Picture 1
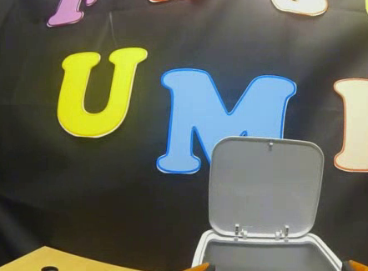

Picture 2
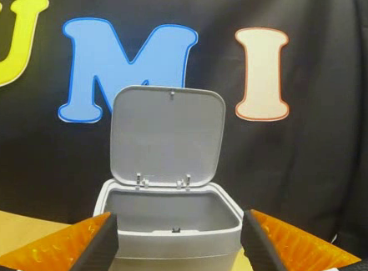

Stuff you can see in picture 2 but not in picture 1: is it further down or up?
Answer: down
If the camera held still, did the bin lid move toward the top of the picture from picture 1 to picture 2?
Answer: yes
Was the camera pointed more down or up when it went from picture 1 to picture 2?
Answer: down
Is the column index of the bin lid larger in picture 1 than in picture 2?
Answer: yes
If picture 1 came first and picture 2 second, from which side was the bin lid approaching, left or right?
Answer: right
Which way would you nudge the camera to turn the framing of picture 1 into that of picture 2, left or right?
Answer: right
